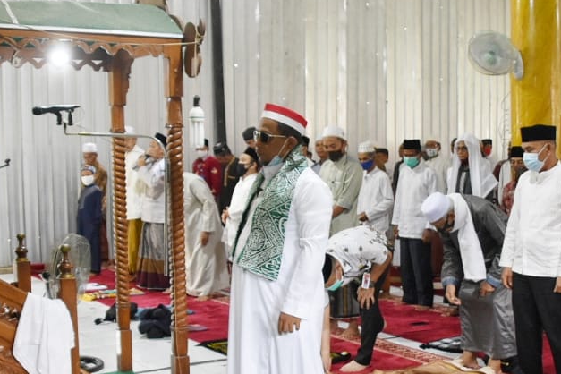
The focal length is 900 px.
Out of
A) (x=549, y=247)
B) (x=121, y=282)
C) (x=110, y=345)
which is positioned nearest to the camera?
(x=549, y=247)

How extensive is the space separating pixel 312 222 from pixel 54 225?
24.0 feet

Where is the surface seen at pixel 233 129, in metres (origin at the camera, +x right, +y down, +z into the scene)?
(-0.55, -0.69, 11.02)

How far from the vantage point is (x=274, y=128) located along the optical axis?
3.61 m

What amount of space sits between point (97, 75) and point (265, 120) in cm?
727

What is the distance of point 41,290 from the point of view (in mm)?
8563

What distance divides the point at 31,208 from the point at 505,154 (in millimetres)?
6083

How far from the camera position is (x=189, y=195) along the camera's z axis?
8.93 metres

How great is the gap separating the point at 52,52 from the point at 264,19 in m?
6.83

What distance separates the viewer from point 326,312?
17.2 feet

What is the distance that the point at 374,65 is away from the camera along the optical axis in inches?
471

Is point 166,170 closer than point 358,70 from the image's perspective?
Yes

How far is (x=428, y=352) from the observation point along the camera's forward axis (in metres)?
6.14

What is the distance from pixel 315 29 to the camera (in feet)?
38.0

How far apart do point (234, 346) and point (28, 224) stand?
7.05m

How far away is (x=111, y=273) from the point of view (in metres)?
10.6

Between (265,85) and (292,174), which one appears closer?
(292,174)

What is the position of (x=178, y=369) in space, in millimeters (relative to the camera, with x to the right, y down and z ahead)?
(-513, 921, 4539)

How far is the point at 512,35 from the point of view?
7.01 m

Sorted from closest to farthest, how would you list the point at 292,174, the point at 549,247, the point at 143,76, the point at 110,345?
the point at 292,174, the point at 549,247, the point at 110,345, the point at 143,76

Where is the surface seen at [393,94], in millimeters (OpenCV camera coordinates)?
(1525, -1245, 12109)

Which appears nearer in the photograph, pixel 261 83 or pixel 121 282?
pixel 121 282

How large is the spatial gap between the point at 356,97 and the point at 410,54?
1.08 metres
